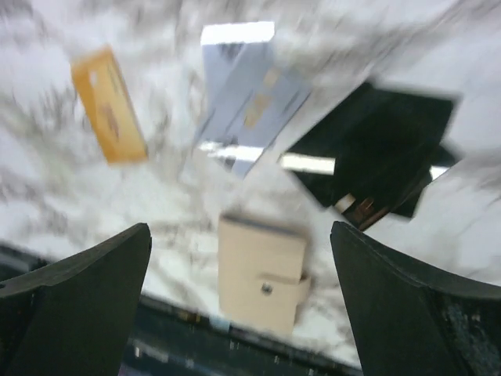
What length does the gold-orange card near (98,80) have in cm?
Answer:
9.7
Across, is the beige card holder near (263,285) bigger than 10 centimeters?
Answer:
no
How much is the distance from the gold-orange card near (98,80) to the beige card holder near (263,285) in cm?
Answer:
23.3
